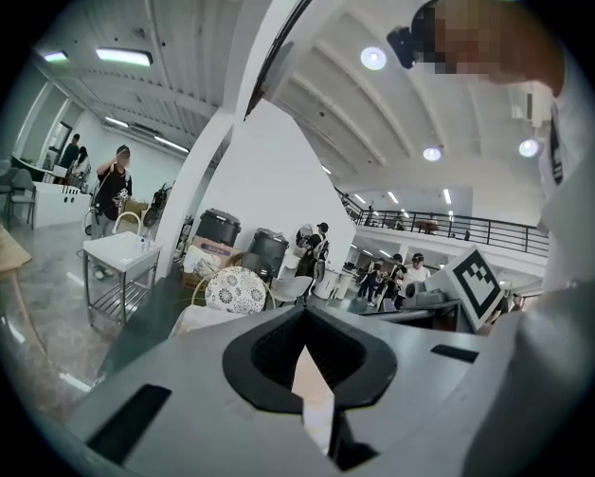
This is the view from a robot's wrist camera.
Input: Tell me how far into the scene the spot at (292, 293) sits, measured from the camera. (Unit: feet) Leave out the unit.
Output: 4.8
Input: What's the distance from my viewpoint to the spot at (298, 111)? (Unit: feet) Leave out the unit.
Output: 15.0
Input: Please estimate how far the spot at (304, 163) lies from the spot at (292, 293). (Unit: feet) Leave out the unit.
Output: 8.6
Input: how far apart the spot at (390, 139) and the spot at (243, 168)
(Unit: feet) Leave out the unit.
Output: 18.6
Input: Need depth of the spot at (420, 162) from the camera. (Unit: feet) Leave out the unit.
Output: 14.1
Input: Tell me the distance from the camera to the spot at (304, 163). (Unit: feet) Leave out the unit.
Output: 9.4
Input: is the spot at (399, 159) nearer to camera compared to the spot at (390, 139)
Output: no
Input: If I'm looking through this camera, how far away is the spot at (243, 168)? (Unit: feet) Leave out the unit.
Output: 7.6
